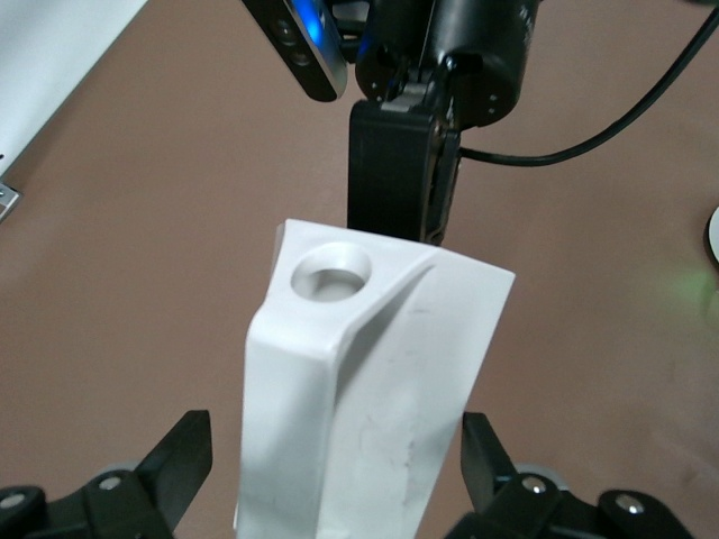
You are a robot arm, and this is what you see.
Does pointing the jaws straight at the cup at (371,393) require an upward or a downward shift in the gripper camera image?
Up

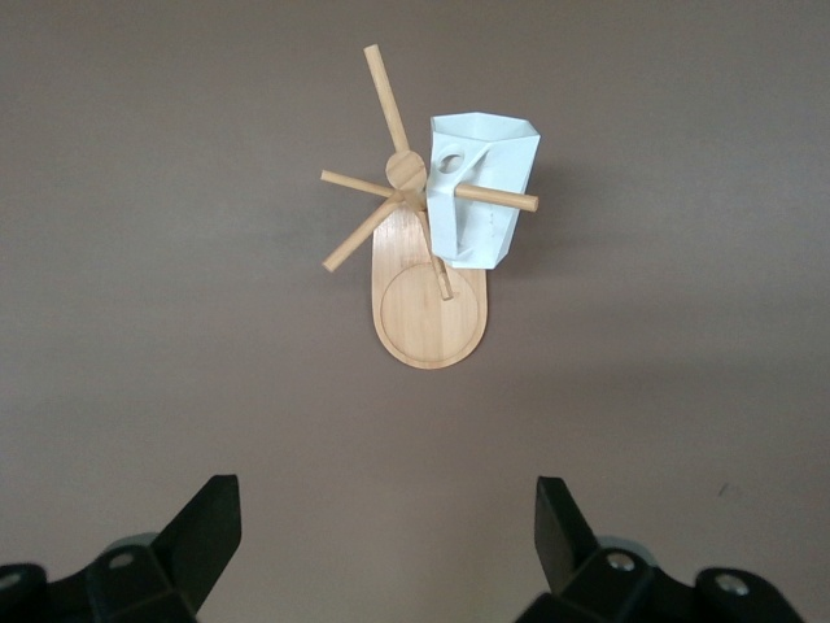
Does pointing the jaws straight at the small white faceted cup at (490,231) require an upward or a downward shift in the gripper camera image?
Up

